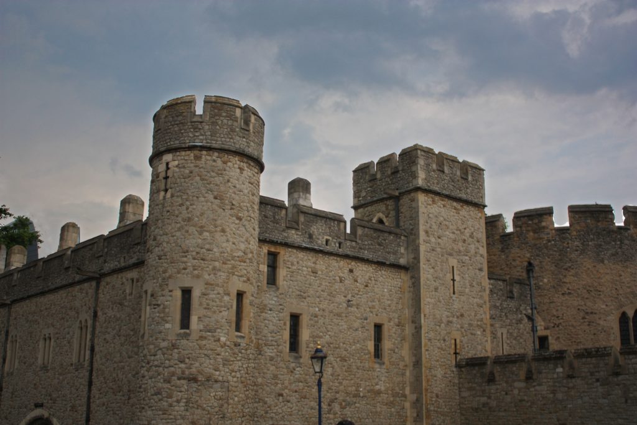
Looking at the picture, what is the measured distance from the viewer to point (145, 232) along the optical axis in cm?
1906

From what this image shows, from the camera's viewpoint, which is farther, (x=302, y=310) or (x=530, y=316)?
(x=530, y=316)

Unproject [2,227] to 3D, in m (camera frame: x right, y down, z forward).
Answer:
(-14.65, 0.69, 34.50)

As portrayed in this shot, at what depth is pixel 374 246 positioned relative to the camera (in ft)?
69.4

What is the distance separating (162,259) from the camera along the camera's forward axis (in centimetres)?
1697

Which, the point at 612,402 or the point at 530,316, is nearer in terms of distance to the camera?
the point at 612,402

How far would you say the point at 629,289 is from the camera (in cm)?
2552

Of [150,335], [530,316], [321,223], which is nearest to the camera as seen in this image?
[150,335]

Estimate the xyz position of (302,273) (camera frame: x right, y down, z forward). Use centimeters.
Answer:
(-43, 158, 1931)

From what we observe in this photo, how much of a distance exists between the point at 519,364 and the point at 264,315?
7.34m

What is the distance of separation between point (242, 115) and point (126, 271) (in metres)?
5.11

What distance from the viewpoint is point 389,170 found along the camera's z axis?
23.2 metres

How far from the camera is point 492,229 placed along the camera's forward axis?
89.8 ft

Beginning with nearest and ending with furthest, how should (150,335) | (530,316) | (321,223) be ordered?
(150,335) < (321,223) < (530,316)

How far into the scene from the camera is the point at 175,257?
16828 millimetres

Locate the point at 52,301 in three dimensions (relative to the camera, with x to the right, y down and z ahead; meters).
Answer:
(-8.07, 2.70, 22.55)

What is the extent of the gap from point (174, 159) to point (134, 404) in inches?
224

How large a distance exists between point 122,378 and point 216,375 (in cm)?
330

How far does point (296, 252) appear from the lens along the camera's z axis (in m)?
19.3

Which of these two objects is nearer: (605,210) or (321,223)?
(321,223)

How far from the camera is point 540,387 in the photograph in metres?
19.7

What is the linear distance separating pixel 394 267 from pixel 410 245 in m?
0.89

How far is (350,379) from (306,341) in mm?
1759
